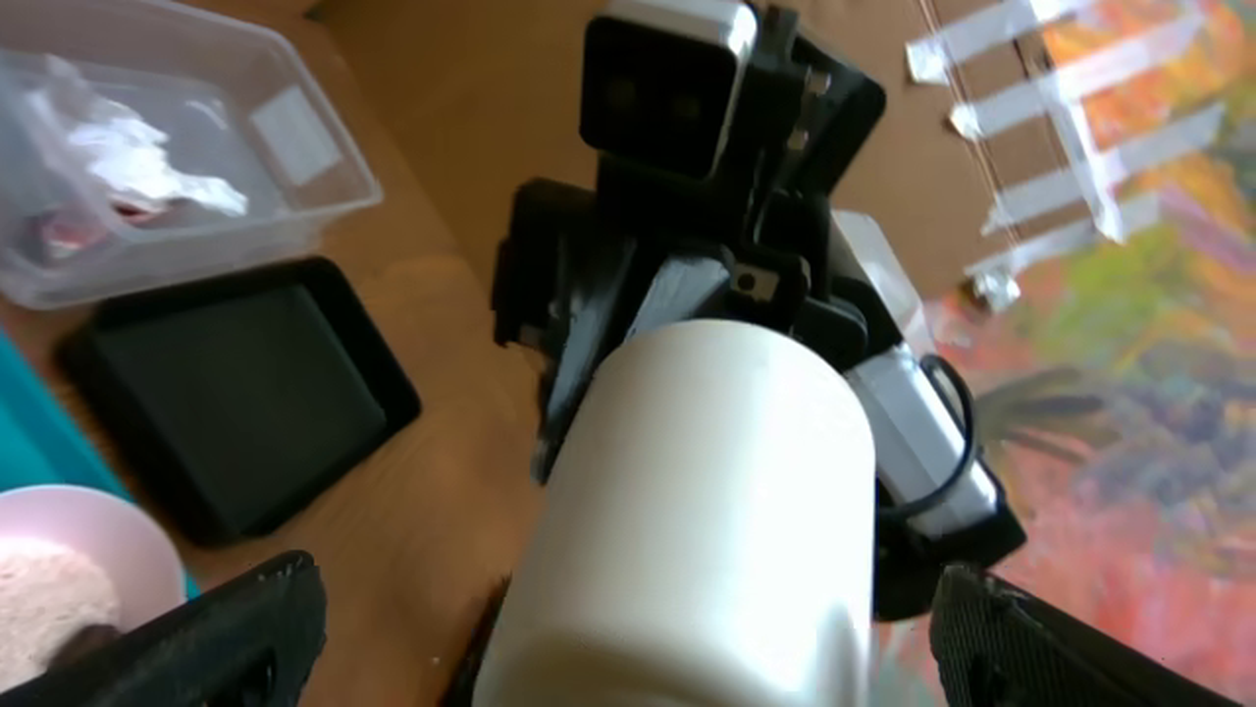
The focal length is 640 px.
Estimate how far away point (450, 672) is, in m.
0.58
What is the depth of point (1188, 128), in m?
0.83
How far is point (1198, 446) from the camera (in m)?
0.99
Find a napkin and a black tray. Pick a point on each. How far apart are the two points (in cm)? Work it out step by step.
Napkin: pixel (118, 142), depth ≈ 45.7 cm
Black tray: pixel (238, 395), depth ≈ 50.8 cm
Difference in the image plane ≈ 19.5 cm
Depth difference = 50.8 − 45.7 = 5.1 cm
Total distance = √(difference in the image plane² + depth difference²) = √(19.5² + 5.1²) = 20.2 cm
